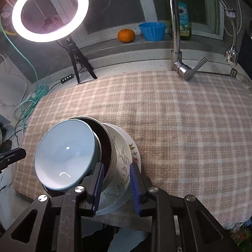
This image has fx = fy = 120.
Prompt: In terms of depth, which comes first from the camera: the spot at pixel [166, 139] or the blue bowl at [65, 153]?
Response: the blue bowl at [65, 153]

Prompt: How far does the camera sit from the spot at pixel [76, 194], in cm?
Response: It's about 6.7 cm away.

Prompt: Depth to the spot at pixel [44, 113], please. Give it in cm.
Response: Roughly 40.3 cm from the viewpoint.

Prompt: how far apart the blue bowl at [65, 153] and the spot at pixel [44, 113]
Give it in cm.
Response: ~33.8 cm

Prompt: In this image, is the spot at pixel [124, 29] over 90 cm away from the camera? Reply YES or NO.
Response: NO

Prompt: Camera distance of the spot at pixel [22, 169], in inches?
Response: It's roughly 11.8 in from the lens.

